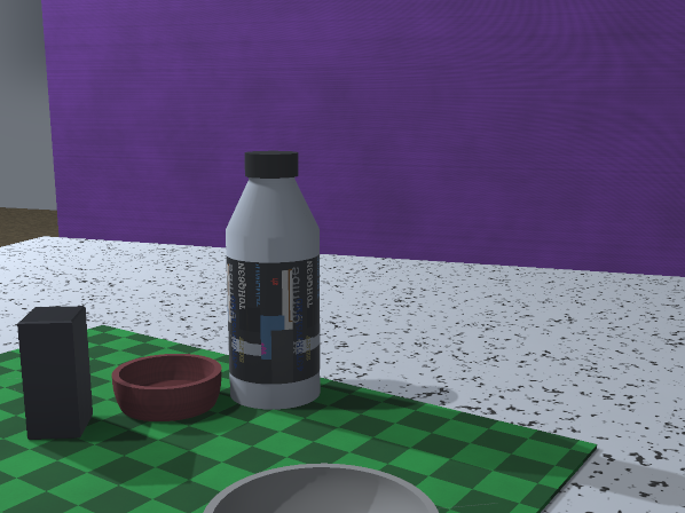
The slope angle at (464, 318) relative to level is 0 deg.
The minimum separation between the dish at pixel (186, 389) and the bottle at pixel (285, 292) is 0.5 centimetres.
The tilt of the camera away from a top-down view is 79 deg.
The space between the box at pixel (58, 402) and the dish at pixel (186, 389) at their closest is 1.2 centimetres.
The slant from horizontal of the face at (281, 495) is 59 deg.
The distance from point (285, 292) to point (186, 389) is 7.5 centimetres.
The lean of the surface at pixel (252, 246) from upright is 0 deg.
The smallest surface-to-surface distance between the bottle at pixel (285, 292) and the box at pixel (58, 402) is 7.8 centimetres.
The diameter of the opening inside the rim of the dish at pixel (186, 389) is 5.4 centimetres.
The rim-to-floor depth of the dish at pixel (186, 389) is 1.5 centimetres.
